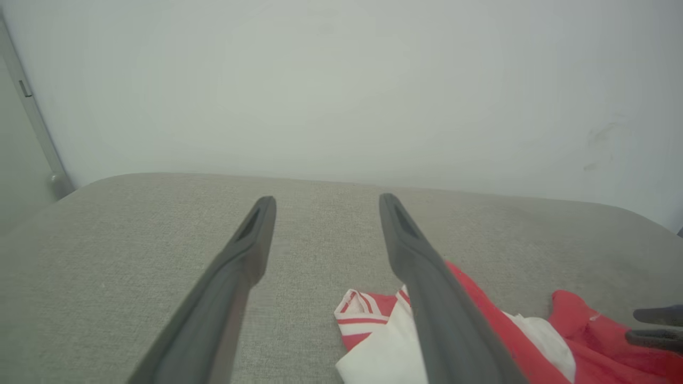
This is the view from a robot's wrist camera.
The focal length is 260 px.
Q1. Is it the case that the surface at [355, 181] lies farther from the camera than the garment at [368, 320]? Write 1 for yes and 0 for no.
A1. 1

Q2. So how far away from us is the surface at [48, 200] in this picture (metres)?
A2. Approx. 0.62 m.

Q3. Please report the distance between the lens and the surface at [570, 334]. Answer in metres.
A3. Approx. 0.21 m.

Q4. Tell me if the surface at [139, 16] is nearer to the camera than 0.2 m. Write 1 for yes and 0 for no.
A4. 0

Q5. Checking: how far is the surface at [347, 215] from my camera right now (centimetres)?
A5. Approx. 39 cm.

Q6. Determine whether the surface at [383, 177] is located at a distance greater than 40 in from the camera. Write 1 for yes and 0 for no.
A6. 0

